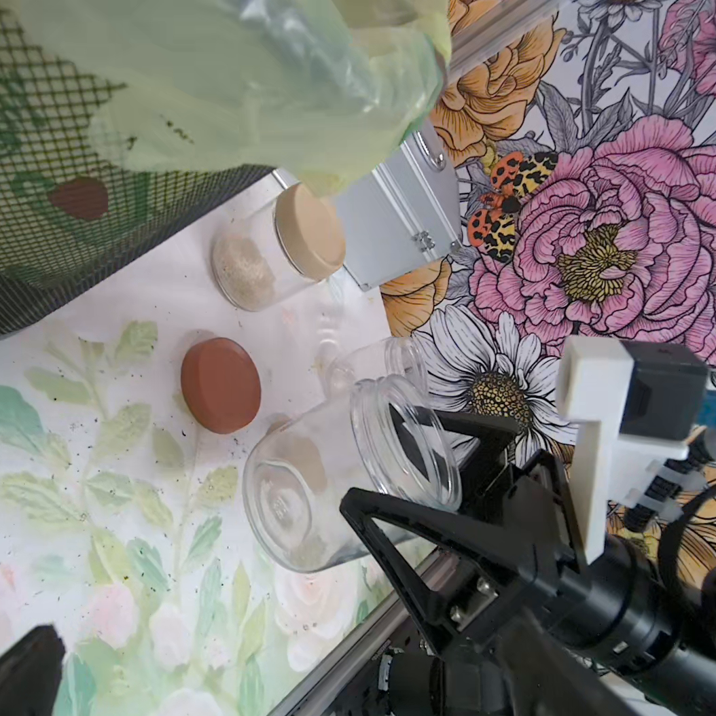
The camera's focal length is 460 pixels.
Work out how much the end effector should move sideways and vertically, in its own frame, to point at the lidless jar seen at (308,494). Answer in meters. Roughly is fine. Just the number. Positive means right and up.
0.01, -0.07

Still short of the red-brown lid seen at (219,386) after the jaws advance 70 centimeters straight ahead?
Nope.

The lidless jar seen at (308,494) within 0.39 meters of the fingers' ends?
Yep.

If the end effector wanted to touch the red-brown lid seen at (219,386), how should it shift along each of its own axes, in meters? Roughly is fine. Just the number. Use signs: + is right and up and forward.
-0.06, -0.09, 0.30

